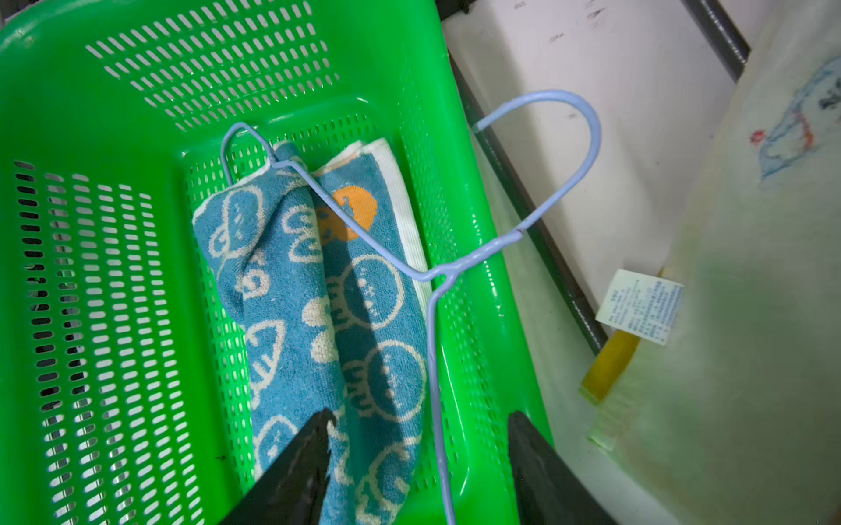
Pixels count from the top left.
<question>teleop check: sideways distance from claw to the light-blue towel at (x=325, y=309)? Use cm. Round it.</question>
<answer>6 left</answer>
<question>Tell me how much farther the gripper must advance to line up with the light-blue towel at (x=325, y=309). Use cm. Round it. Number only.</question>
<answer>9</answer>
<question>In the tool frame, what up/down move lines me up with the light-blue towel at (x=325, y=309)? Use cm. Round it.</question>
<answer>2 down</answer>
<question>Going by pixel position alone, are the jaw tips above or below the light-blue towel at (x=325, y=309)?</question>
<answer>below</answer>
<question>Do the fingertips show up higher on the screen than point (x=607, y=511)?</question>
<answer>yes</answer>
